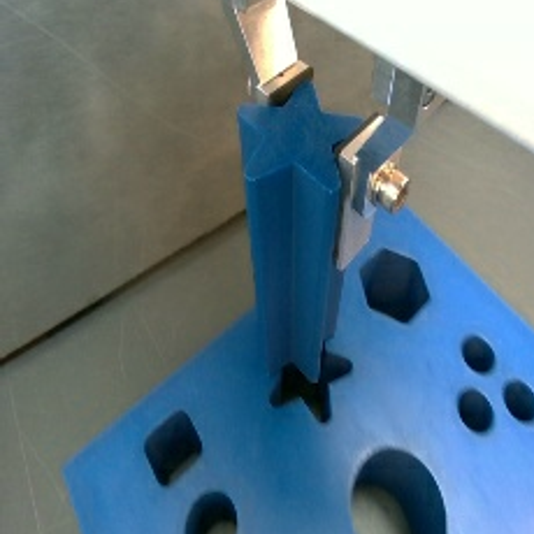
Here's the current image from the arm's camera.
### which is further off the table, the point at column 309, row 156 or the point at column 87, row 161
the point at column 309, row 156

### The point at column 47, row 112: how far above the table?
about 0.082 m

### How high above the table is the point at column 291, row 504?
about 0.050 m

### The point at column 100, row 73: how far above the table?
about 0.089 m

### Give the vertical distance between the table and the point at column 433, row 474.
about 0.050 m

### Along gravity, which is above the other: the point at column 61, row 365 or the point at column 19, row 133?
the point at column 19, row 133

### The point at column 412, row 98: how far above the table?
about 0.172 m

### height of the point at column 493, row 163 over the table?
about 0.000 m

